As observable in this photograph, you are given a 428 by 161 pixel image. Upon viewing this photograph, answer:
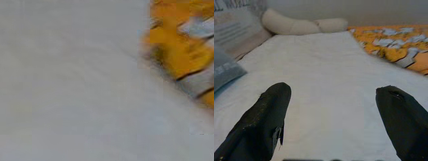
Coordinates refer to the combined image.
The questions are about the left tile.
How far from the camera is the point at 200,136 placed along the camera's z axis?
461 millimetres

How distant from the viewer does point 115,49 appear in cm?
74.1

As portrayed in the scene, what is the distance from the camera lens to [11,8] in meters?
1.03

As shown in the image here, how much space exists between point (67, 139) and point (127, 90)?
0.16 metres

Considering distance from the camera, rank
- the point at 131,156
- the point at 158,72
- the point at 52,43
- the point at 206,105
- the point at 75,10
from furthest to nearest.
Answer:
the point at 75,10, the point at 52,43, the point at 158,72, the point at 206,105, the point at 131,156

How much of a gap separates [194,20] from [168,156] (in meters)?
0.53

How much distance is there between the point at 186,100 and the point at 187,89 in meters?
0.02

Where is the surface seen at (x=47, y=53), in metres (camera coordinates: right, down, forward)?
(-0.132, -0.057, 0.726)

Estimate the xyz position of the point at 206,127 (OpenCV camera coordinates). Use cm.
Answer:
(14.0, 6.8, 47.9)

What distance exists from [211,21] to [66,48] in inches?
14.81

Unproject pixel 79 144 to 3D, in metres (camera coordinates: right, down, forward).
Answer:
(-0.038, 0.088, 0.444)

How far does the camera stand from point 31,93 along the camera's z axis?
1.877 feet

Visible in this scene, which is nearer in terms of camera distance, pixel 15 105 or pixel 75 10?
pixel 15 105

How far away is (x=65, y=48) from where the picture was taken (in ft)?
2.46

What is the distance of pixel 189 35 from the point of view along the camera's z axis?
782mm

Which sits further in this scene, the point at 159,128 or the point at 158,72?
the point at 158,72

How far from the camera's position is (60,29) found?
33.72 inches

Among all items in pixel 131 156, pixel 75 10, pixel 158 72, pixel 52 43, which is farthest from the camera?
pixel 75 10

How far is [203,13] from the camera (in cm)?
93.0

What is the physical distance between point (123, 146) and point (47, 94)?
18.8 centimetres

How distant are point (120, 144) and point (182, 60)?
20.4 cm

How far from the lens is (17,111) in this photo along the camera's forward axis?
1.708 ft

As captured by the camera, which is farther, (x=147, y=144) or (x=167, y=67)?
(x=167, y=67)
